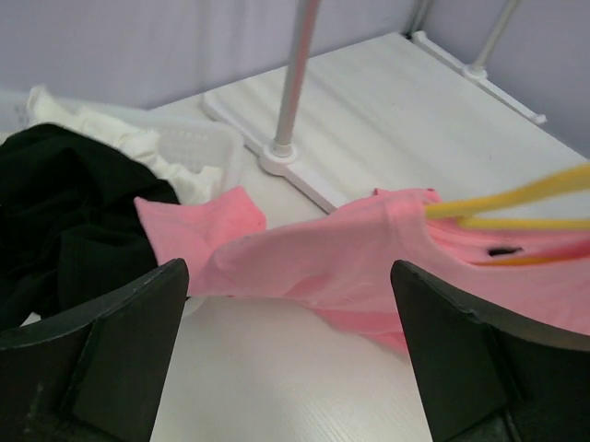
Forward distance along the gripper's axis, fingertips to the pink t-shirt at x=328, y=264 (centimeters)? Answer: 5.1 centimeters in the pointing direction.
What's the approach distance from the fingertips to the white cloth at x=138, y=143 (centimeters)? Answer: Around 25.0 centimeters to go.
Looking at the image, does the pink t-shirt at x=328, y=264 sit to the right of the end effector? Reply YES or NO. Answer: YES
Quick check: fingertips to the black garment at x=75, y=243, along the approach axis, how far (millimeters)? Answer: Close to 79 millimeters.
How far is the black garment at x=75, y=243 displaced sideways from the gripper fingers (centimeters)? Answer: Estimate: 16.5 centimeters to the left.
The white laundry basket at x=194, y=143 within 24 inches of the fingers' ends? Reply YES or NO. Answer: YES
